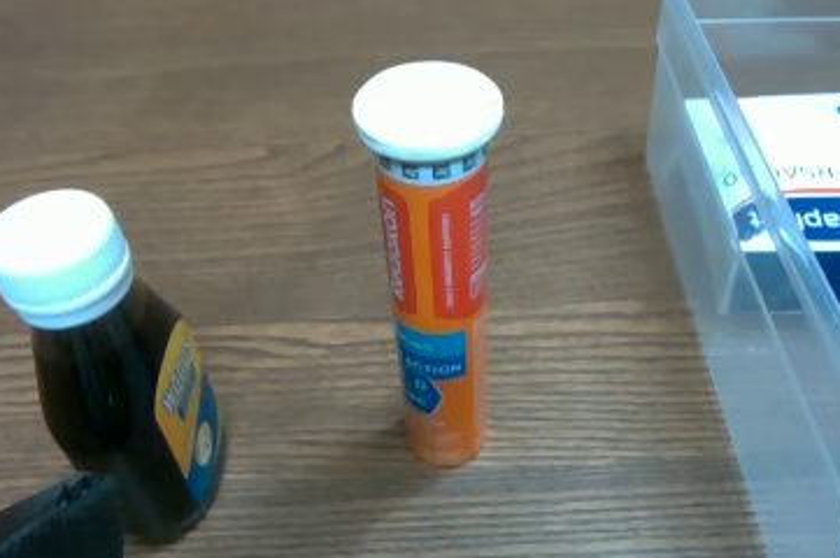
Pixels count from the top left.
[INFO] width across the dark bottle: 4.3 centimetres
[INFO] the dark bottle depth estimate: 19.6 centimetres
